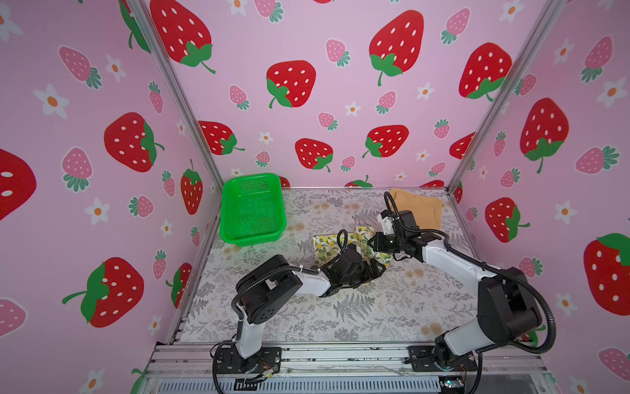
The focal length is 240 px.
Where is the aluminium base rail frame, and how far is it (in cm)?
(168, 369), 74.2 cm
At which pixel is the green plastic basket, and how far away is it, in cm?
(252, 212), 113.8 cm
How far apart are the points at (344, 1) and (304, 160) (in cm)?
60.2
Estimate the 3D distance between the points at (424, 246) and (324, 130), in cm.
64.8
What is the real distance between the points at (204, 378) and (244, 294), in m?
0.439
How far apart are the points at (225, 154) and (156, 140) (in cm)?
34.1
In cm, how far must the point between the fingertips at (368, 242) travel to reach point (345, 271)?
20.8
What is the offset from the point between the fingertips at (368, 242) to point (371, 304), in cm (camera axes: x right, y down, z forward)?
0.7, 22.1, -3.5
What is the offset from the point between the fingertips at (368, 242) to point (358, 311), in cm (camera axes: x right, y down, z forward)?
-4.3, 23.9, -5.2
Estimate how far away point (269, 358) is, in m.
0.750
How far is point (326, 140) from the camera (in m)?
1.061
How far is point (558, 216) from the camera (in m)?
0.694
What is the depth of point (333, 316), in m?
0.846
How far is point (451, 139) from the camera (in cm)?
106.7
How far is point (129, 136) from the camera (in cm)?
70.1
